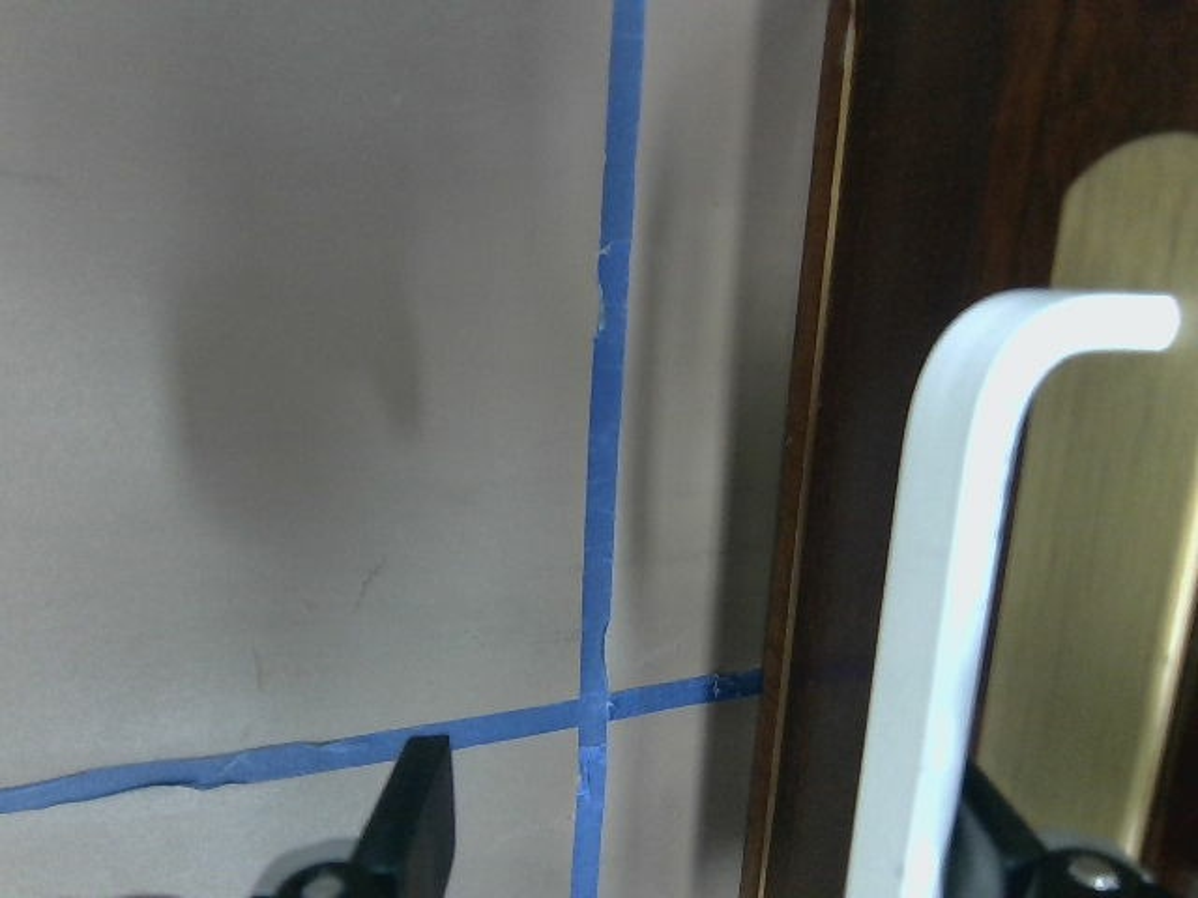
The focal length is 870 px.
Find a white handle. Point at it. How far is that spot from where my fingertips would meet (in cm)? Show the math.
Where the fingertips would meet: at (671, 763), depth: about 16.0 cm
White handle: at (983, 373), depth: about 13.0 cm
Forward = object depth - fingertip depth = 13.0 - 16.0 = -3.0 cm
Right of the fingertips: about 4.5 cm
Down from the fingertips: about -6.9 cm
Straight-line distance = sqrt(forward^2 + right^2 + down^2) = sqrt((-3.0)^2 + 4.5^2 + (-6.9)^2) = 8.8 cm
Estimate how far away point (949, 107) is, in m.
0.21
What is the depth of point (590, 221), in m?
0.25
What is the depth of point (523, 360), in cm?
25.0
